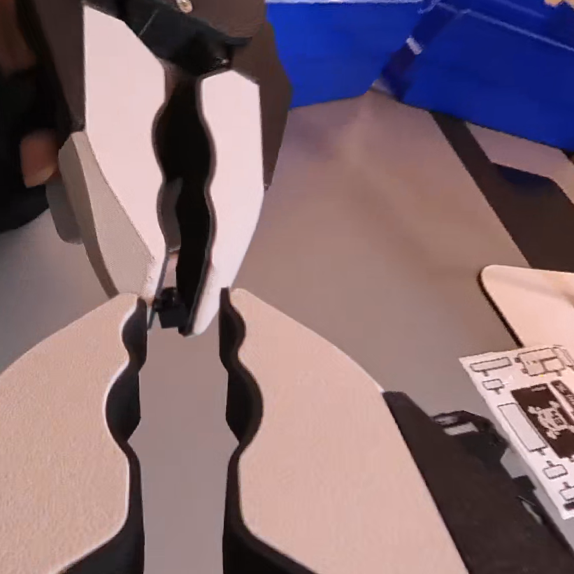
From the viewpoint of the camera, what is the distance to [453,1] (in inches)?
31.51

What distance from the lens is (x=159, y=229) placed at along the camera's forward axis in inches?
6.14

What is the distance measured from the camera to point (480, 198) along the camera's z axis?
58.0 cm

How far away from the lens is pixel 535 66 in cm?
65.9

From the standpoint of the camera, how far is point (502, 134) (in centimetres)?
73.0

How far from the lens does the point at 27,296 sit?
266mm

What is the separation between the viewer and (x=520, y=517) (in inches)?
3.06
